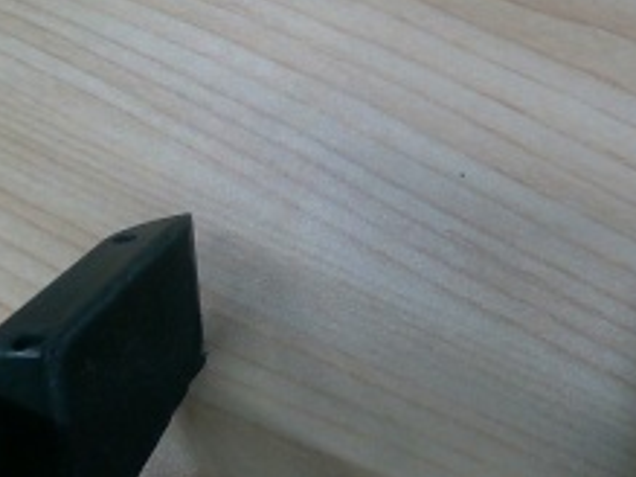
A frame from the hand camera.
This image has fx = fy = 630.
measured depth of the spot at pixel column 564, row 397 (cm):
9.4
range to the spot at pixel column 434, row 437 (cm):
9.3
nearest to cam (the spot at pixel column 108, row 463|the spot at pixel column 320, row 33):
spot at pixel column 108, row 463
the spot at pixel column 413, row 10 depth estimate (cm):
13.1
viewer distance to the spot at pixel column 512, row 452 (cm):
9.1
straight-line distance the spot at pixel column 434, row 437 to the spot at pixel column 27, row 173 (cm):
8.7
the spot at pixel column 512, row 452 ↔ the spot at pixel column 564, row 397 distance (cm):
1.2
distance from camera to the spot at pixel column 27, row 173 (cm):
12.3
